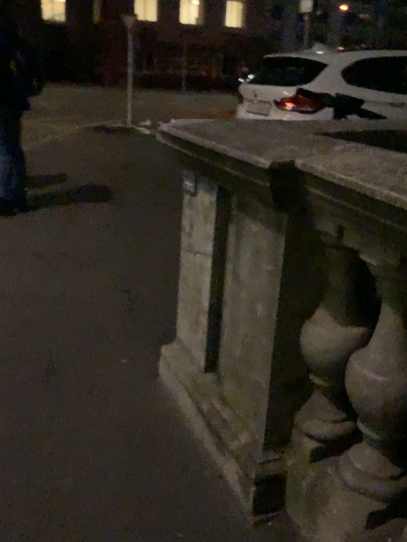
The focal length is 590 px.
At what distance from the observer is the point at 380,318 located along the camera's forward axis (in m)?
1.42

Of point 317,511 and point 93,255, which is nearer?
point 317,511

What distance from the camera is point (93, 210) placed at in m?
4.92

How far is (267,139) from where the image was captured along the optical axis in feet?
5.10

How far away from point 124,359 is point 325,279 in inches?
49.1

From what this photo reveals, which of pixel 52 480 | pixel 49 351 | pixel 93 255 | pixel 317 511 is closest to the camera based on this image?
pixel 317 511

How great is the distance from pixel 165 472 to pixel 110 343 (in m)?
0.91

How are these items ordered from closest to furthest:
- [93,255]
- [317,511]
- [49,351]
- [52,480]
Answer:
[317,511], [52,480], [49,351], [93,255]

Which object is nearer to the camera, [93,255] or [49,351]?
[49,351]

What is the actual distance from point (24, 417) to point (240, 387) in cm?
83

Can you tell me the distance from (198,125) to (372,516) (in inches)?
46.4

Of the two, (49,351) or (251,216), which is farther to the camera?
(49,351)

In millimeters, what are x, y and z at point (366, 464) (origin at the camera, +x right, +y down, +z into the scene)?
(408, 483, 1516)

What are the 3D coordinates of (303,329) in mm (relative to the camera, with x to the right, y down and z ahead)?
(269, 157, 1614)

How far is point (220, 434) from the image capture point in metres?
1.92

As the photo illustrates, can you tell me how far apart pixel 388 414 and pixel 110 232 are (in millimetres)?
3237

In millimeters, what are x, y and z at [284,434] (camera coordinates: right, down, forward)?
(232, 470, 1735)

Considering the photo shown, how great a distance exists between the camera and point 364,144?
149cm

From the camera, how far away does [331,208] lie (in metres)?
1.38

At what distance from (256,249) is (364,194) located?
0.51m

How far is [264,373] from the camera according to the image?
5.43ft

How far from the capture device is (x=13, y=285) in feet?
10.9

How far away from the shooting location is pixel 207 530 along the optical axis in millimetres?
1715
